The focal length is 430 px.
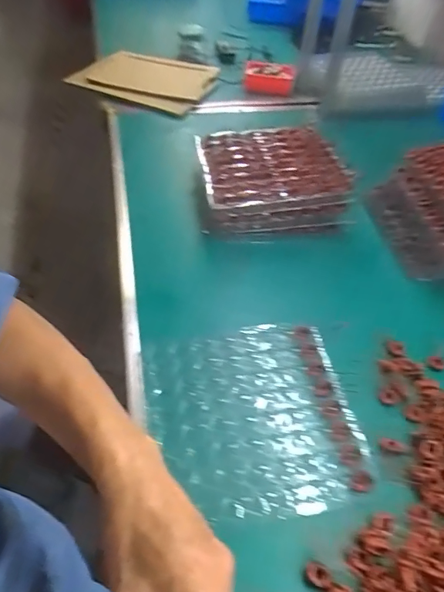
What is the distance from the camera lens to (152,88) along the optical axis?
4.202 feet

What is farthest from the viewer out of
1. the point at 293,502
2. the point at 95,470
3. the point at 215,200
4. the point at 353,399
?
the point at 215,200

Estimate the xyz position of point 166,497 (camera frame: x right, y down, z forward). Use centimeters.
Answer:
(-3.5, 12.7, 27.4)

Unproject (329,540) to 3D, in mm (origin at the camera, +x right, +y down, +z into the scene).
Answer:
(126, 287, 509)

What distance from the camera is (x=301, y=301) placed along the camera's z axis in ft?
2.728

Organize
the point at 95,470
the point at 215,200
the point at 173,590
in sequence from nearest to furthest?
the point at 173,590
the point at 95,470
the point at 215,200

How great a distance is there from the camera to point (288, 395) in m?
0.637

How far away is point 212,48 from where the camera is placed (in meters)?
1.340

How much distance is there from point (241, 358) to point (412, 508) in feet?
0.974

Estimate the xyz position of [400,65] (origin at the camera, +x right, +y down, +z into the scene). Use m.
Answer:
(0.657, -0.848, 1.599)

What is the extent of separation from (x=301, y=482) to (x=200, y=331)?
0.265 meters

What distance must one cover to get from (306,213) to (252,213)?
0.106 m

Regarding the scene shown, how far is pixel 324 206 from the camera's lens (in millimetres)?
856

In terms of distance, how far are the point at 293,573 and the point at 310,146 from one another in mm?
783

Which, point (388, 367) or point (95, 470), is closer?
point (95, 470)

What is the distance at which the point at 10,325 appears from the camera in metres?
0.345

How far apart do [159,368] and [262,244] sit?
1.193 feet

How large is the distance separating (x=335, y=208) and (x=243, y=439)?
1.642 ft

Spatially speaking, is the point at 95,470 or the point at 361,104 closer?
the point at 95,470

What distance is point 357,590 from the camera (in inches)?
18.54

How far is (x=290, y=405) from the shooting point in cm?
62.5

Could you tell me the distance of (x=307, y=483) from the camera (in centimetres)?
55.5

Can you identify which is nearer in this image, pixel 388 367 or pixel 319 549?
pixel 319 549
